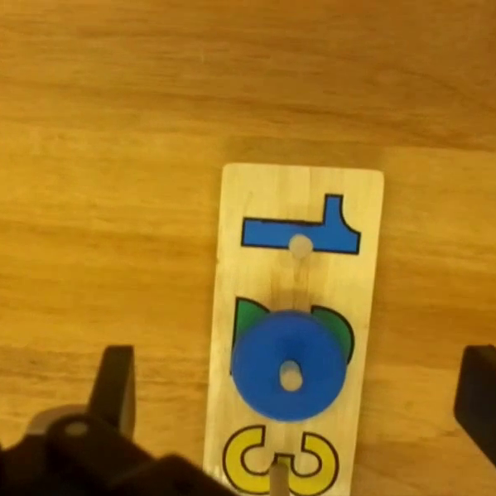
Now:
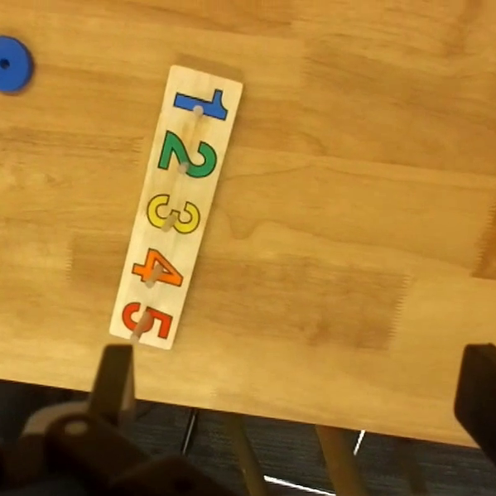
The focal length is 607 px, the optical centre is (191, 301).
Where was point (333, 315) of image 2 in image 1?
out of view
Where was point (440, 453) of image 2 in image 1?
out of view
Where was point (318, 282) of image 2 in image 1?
out of view
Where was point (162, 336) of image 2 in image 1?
out of view
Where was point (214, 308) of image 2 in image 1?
out of view
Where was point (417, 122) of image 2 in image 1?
out of view
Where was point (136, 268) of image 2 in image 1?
out of view
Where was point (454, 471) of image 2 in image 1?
out of view
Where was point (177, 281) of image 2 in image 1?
out of view
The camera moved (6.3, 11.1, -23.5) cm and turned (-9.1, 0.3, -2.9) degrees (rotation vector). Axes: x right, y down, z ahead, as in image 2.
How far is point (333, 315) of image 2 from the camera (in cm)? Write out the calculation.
In image 1: out of view, so can't triangulate
Depth ≈ 49.2 cm
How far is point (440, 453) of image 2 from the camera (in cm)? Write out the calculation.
In image 1: out of view, so can't triangulate
Depth ≈ 144.2 cm
